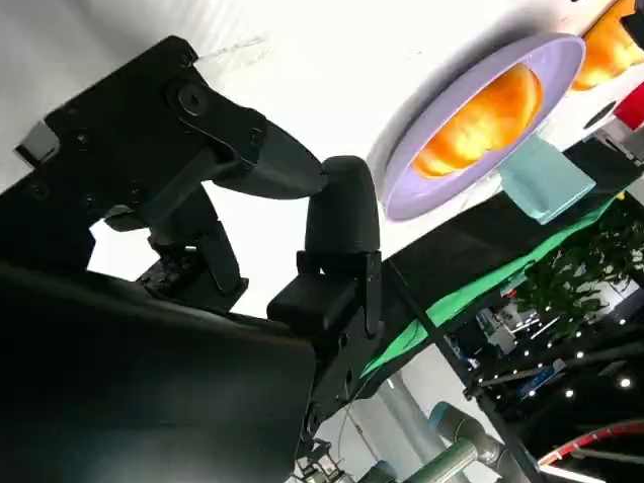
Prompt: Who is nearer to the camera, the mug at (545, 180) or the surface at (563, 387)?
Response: The mug at (545, 180)

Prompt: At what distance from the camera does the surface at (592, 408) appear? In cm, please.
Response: 453.1 cm

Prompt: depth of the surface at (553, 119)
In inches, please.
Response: 20.0 in

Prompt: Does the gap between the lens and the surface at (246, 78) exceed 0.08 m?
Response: Yes

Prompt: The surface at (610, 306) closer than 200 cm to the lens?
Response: No

